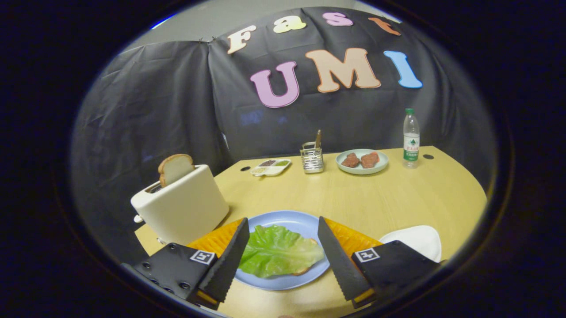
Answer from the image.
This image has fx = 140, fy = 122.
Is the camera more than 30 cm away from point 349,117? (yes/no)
Yes
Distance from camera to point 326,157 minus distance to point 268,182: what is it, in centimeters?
16.4 cm
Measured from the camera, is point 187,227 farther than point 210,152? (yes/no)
No
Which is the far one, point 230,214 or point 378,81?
Point 378,81
